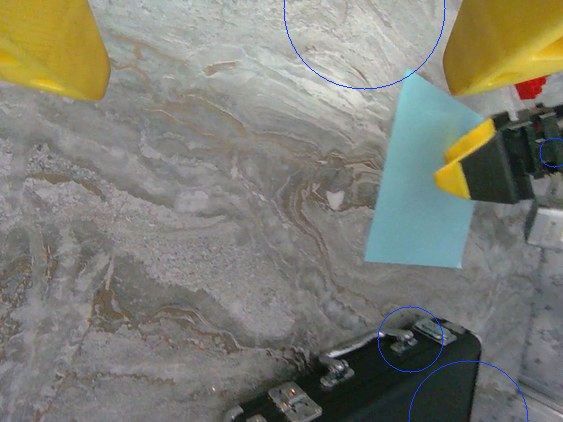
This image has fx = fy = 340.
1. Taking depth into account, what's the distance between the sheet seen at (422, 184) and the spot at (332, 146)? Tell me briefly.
About 15 cm.
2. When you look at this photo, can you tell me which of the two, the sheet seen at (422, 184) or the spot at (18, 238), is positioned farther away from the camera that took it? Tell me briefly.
My answer is the sheet seen at (422, 184).
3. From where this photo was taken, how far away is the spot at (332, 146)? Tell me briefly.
Roughly 30 cm from the viewpoint.
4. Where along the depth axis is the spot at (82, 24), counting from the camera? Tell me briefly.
It's 8 cm away.
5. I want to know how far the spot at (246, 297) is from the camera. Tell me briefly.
That's 28 cm.
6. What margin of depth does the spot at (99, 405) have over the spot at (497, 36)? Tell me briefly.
The spot at (99, 405) is 15 cm farther back.
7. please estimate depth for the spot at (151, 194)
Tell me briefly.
Looks like 22 cm.
